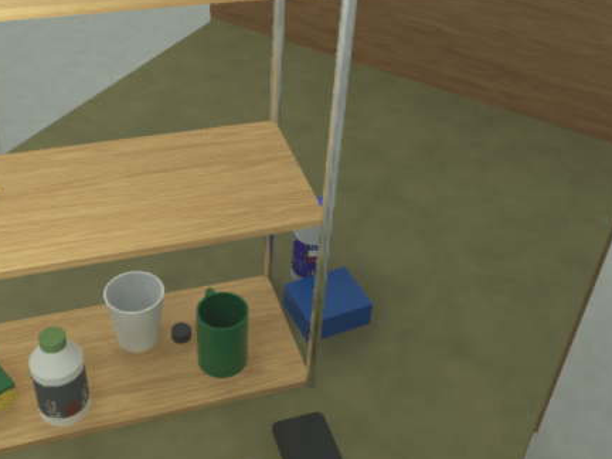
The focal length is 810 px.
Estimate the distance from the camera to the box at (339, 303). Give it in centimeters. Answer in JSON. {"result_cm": 112.4}
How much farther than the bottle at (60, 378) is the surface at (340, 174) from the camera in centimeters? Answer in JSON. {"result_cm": 49.5}
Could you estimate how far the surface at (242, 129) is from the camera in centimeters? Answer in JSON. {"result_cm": 100.6}
